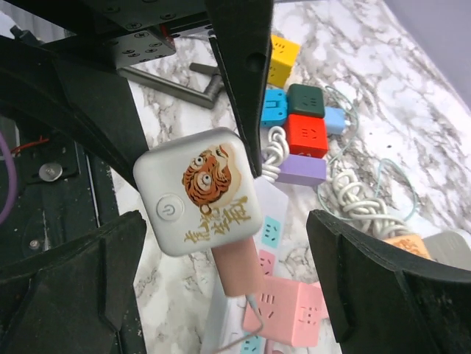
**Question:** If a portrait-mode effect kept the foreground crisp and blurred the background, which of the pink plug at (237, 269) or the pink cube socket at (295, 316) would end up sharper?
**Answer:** the pink plug

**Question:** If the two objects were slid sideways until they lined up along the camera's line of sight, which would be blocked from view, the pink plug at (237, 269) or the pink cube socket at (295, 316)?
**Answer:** the pink cube socket

